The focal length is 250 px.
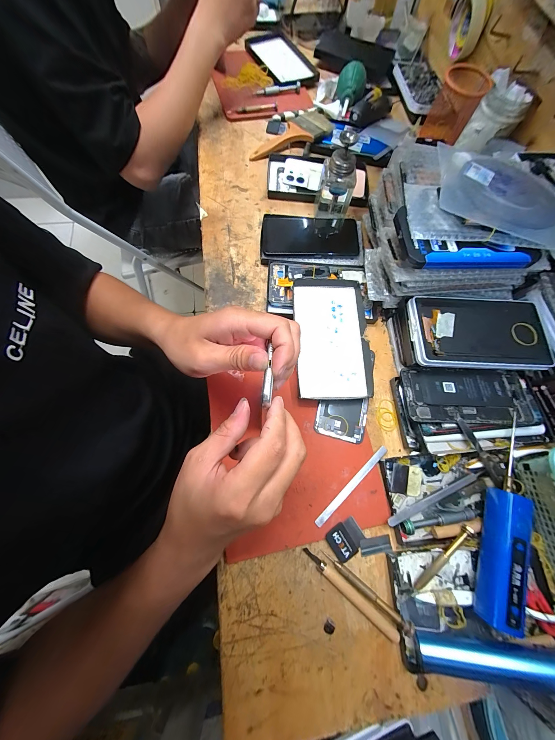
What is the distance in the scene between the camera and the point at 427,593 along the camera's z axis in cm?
27.6

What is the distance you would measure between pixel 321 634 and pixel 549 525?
0.289 meters

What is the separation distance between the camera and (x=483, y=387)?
335 mm

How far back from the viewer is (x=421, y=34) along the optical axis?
585 mm

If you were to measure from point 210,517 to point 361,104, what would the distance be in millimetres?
743

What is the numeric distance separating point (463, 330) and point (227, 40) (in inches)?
23.78

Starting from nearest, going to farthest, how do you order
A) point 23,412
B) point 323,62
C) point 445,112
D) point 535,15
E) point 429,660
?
point 23,412
point 429,660
point 535,15
point 445,112
point 323,62

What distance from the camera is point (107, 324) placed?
0.988ft

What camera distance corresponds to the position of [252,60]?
22.04 inches

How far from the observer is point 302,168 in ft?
1.594

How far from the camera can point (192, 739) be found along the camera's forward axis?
30.4 cm

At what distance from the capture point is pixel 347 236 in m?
0.486

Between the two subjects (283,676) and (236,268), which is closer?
(283,676)

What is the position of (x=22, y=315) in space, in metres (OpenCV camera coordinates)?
(-0.225, -0.048, 0.220)

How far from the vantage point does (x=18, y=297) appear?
22.1cm

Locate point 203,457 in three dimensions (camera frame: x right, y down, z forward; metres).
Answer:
(-0.059, 0.070, 0.200)

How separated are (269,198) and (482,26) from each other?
19.71 inches

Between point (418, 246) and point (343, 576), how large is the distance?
39.1cm

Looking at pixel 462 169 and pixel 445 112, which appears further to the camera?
pixel 445 112

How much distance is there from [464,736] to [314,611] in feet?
0.871

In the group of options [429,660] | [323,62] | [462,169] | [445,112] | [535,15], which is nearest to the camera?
[429,660]

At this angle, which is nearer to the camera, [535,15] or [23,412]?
[23,412]

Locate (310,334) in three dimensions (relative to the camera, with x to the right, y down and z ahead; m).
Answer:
(0.049, -0.053, 0.371)
